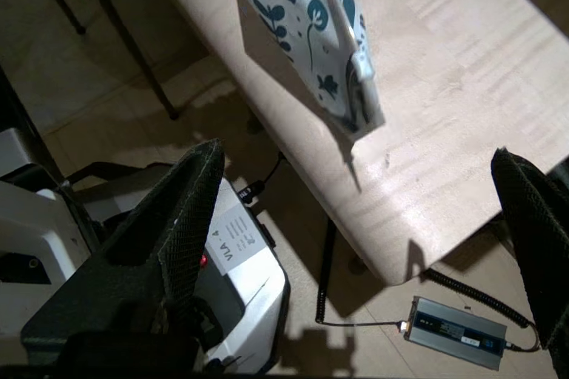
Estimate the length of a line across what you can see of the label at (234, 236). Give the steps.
Real size ≈ 9.9 cm
Opposite edges: (208, 253), (253, 224)
Size in pixels = sqrt((253 - 208)^2 + (253 - 224)^2) = 54 px
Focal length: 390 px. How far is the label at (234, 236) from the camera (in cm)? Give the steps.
Distance from the camera = focal length * real size / size in pixels = 390 * 9.9 / 54 = 71.5 cm
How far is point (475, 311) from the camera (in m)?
0.967
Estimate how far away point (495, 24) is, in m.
0.293
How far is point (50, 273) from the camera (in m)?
0.397
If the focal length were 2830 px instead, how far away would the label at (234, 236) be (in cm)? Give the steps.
Distance from the camera = focal length * real size / size in pixels = 2830 * 9.9 / 54 = 518.8 cm
